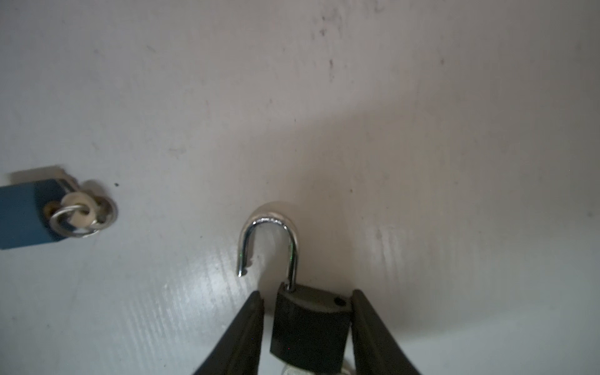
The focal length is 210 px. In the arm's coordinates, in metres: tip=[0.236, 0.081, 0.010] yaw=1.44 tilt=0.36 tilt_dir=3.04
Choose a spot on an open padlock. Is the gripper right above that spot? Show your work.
Open padlock: at (310, 327)
Going straight down, the gripper lands at: (305, 302)
Gap right in the image: about 0.002 m
Gap up in the image: about -0.002 m
Image right, in the arm's axes = (cos(yaw), sin(yaw)) = (cos(1.44), sin(1.44)) = (0.130, 0.991)
Image up, in the arm's axes = (-sin(yaw), cos(yaw)) = (-0.991, 0.130)
Move = gap right * image right + gap up * image up = 0.002 * (0.130, 0.991) + (-0.002) * (-0.991, 0.130) = (0.002, 0.002) m
Target = tip + move = (0.236, 0.081) + (0.002, 0.002) = (0.238, 0.083) m
Length of the move = sqrt(0.002^2 + 0.002^2) = 0.003 m
Lined up (within 0.02 m)? 0.003 < 0.02, so yes
